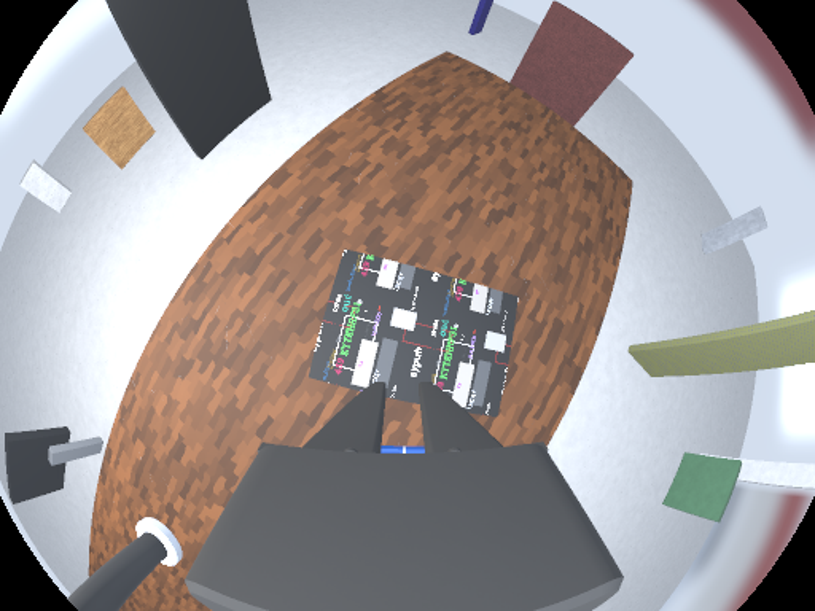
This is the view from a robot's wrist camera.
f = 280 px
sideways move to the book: Right by 1.4 centimetres
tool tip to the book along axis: 16.0 centimetres
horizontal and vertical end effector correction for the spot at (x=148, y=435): Left by 36.9 centimetres, then down by 15.9 centimetres
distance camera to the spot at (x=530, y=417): 33.1 centimetres
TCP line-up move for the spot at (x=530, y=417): Right by 17.1 centimetres, then down by 14.1 centimetres
